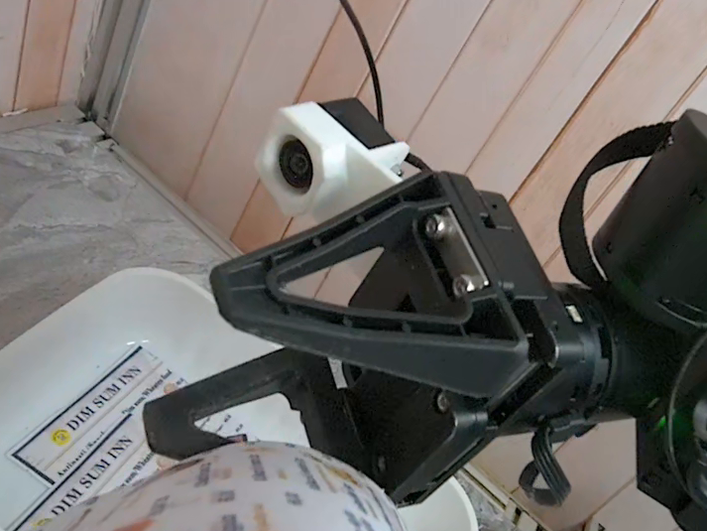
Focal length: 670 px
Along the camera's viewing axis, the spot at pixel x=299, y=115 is 25.3 centimetres out.
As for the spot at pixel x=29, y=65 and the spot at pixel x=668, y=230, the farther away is the spot at pixel x=29, y=65.
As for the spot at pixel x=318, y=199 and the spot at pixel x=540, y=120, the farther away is the spot at pixel x=540, y=120.
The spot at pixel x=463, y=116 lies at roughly 64.0 centimetres from the camera.
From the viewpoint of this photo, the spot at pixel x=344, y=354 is 16.7 centimetres away.
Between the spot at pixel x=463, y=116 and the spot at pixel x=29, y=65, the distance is 43.2 centimetres.
